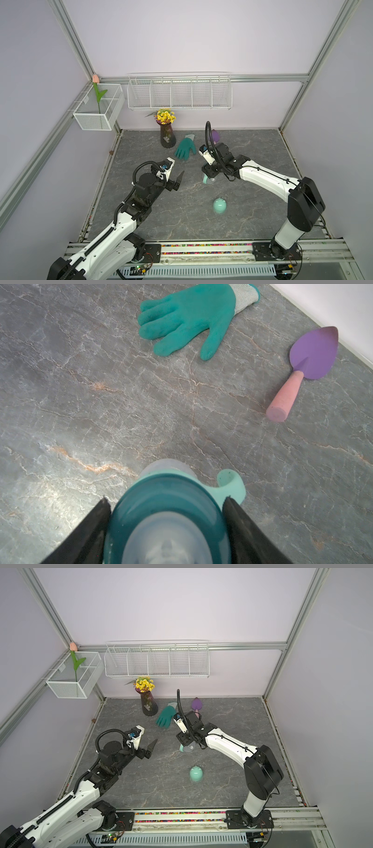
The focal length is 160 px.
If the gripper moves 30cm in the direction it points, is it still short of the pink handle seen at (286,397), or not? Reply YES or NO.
NO
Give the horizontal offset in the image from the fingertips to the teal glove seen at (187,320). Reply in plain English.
With respect to the gripper tips, the lateral displacement of the teal glove seen at (187,320) is 3.4cm to the right.
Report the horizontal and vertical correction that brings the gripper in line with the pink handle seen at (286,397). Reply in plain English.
For a straight-on approach to the pink handle seen at (286,397), shift the end effector 17.2cm to the right and 1.5cm up.
